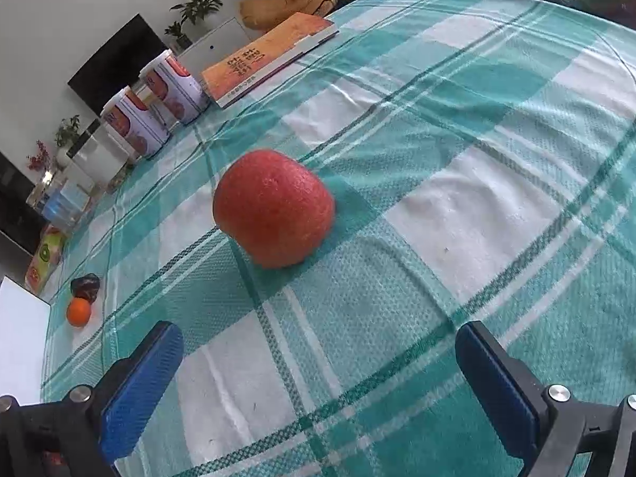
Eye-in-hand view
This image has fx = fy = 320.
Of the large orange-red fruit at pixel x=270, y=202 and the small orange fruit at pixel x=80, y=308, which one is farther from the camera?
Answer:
the small orange fruit
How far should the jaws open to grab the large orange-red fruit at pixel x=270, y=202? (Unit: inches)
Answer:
roughly 2.6 inches
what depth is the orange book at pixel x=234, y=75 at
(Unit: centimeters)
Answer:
roughly 42.9 centimeters
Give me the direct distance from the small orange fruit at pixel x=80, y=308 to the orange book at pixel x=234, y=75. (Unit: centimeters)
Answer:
roughly 37.6 centimeters
